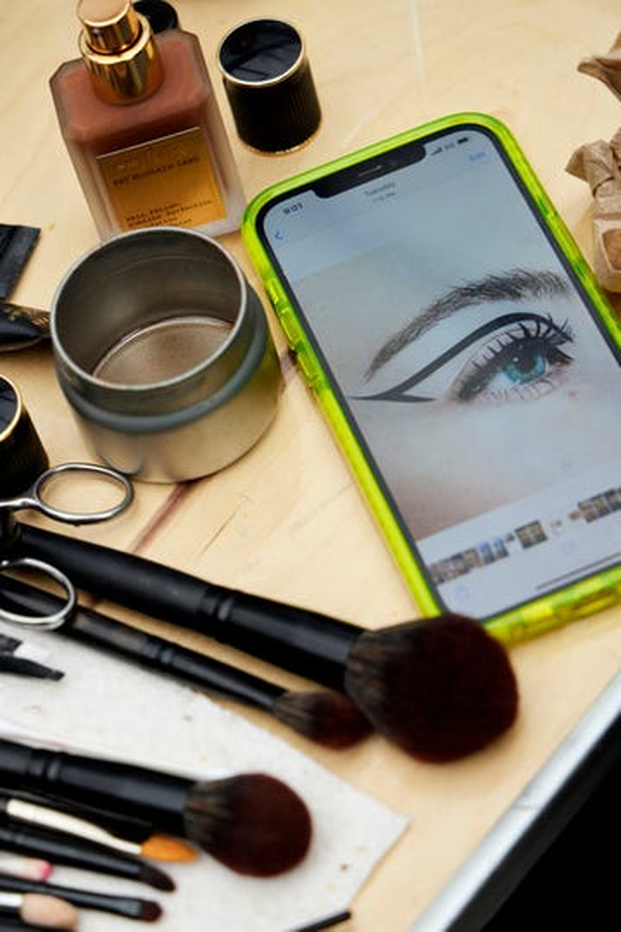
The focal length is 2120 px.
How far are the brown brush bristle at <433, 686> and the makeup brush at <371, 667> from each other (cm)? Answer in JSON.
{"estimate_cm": 2}
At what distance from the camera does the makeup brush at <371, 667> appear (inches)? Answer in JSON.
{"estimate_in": 21}
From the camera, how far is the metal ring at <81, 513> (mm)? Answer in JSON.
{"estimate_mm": 608}
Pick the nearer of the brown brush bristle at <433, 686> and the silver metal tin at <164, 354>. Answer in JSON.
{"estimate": "brown brush bristle"}
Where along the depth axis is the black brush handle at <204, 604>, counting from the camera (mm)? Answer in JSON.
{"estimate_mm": 568}
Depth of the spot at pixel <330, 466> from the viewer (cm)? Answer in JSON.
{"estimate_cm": 61}
